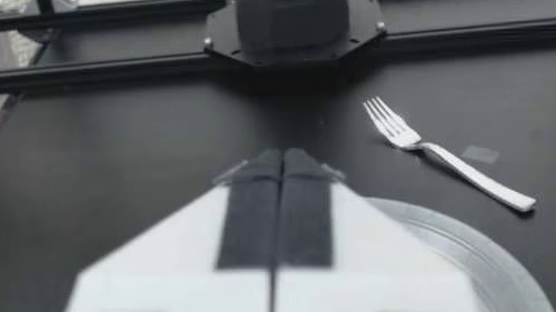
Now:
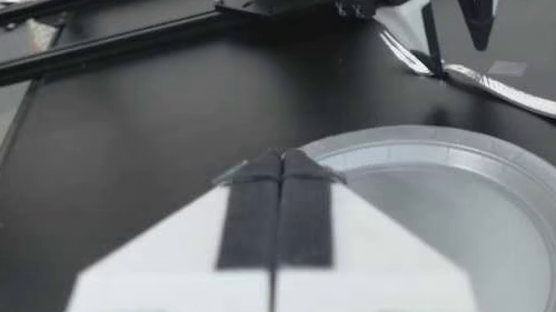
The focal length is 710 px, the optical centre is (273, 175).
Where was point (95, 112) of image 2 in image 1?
[71, 138]
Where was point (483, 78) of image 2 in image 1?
[456, 161]
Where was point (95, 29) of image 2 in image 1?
[80, 51]
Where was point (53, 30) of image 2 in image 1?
[36, 45]
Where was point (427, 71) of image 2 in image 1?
[404, 146]
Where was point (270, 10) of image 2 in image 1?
[258, 61]
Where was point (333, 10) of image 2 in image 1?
[320, 71]
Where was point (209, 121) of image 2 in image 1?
[186, 164]
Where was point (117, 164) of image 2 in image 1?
[89, 195]
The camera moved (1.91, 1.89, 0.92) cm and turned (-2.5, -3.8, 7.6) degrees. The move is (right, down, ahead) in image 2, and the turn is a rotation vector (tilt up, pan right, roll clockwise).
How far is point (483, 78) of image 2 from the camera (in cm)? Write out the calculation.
In image 1: (456, 161)
Lens distortion: small
With the camera's turn undone = (456, 161) rotated by (2.5, 3.8, -7.6) degrees = (502, 102)
Parallax in y = 102 - 78 = 24 px
Pixels from centre = 102 - 175 = -73 px
Depth = (focal length * move down - pixels from centre * move ahead) / parallax = (710 * 1.89 - (-73) * 0.92) / 24 = (1341.9 - (-67.16)) / 24 = 1409.06 / 24 = 58.7 cm
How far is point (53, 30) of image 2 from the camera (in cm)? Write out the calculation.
In image 1: (36, 45)
Lens distortion: small
With the camera's turn undone = (36, 45) rotated by (2.5, 3.8, -7.6) degrees = (69, 45)
Parallax in x = 69 - 53 = 16 px
Pixels from centre = 69 - 273 = -204 px
Depth = (focal length * move right - pixels from centre * move ahead) / parallax = (710 * 1.91 - (-204) * 0.92) / 16 = (1356.1 - (-187.68)) / 16 = 1543.78 / 16 = 96.5 cm
